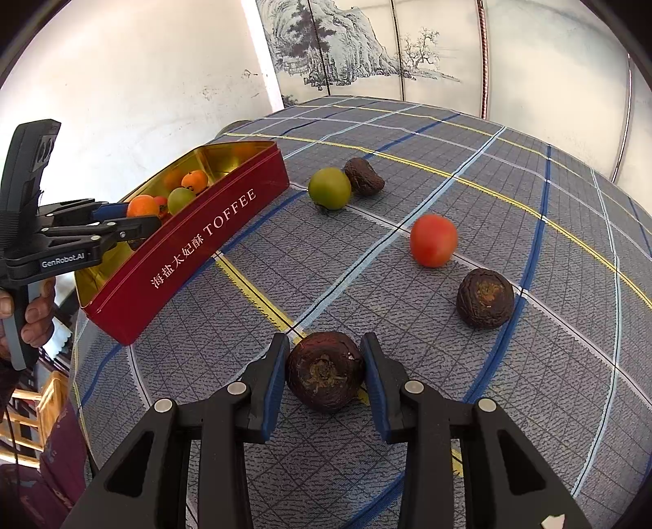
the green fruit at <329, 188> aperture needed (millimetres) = 35
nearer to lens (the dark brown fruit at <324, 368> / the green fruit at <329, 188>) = dark brown fruit
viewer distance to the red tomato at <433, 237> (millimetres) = 140
